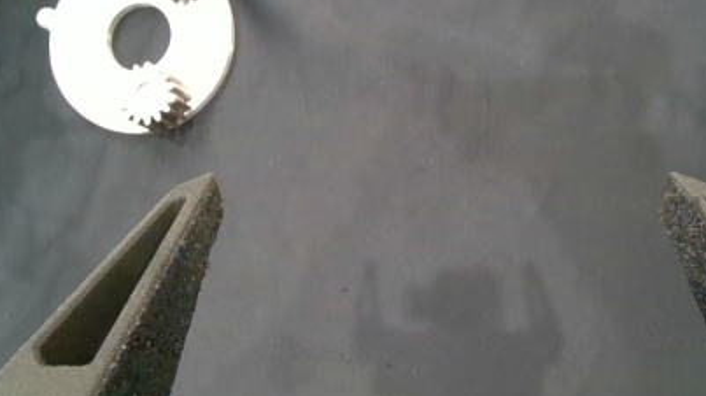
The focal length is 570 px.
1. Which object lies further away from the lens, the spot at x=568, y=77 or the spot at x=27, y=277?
spot at x=27, y=277
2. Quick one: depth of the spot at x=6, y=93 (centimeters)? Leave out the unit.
44.3
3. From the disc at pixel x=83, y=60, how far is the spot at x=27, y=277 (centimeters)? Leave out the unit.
16.3
